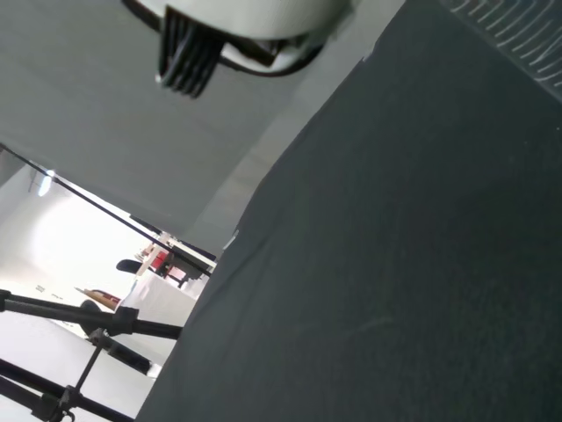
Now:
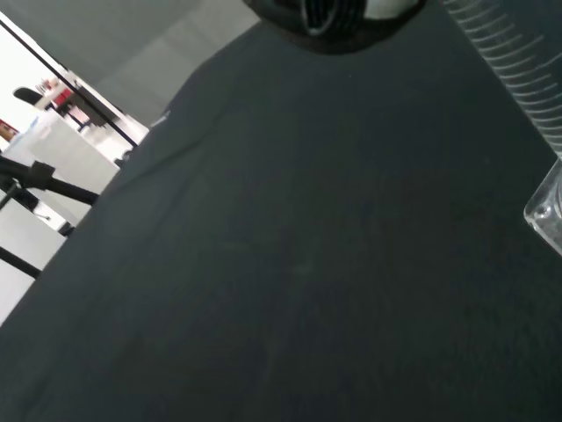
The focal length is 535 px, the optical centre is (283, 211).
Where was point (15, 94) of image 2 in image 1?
[118, 267]
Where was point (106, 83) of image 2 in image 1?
[189, 232]
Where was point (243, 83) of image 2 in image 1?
[297, 178]
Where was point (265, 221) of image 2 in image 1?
[330, 290]
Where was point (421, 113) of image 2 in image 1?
[470, 122]
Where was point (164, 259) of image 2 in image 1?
[239, 366]
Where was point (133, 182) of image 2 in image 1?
[209, 303]
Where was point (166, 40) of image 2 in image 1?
[234, 179]
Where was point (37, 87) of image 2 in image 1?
[136, 256]
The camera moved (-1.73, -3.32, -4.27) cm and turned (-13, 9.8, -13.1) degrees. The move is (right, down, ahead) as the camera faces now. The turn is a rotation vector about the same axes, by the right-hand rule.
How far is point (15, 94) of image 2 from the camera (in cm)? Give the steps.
Same point in image 1: (118, 267)
Lens distortion: small
Corrected for the turn = (118, 267) rotated by (13, -9.8, 13.1) degrees = (14, 92)
Parallax in y = 92 - 94 = -2 px, too small to triangulate
Depth ~ 677.9 cm
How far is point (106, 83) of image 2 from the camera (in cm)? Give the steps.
Same point in image 1: (189, 232)
Lens distortion: small
Corrected for the turn = (189, 232) rotated by (13, -9.8, 13.1) degrees = (100, 74)
Parallax in y = 74 - 83 = -9 px, too small to triangulate
Depth ~ 220.5 cm
